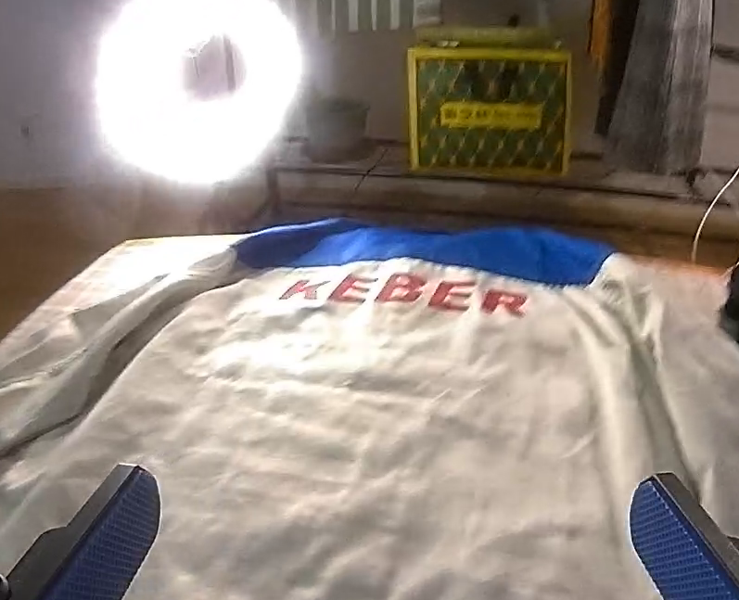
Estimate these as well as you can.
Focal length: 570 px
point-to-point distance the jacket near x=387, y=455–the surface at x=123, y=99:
63.9cm.
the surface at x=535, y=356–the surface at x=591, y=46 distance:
88.8cm.
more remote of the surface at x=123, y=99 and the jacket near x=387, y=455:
The surface at x=123, y=99.
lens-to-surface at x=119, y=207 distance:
182.2cm.
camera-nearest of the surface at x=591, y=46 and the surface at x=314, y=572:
The surface at x=314, y=572.
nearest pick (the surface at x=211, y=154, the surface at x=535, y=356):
The surface at x=535, y=356.
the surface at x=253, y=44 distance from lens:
79.1cm.
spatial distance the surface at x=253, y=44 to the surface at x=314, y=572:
73.6cm.
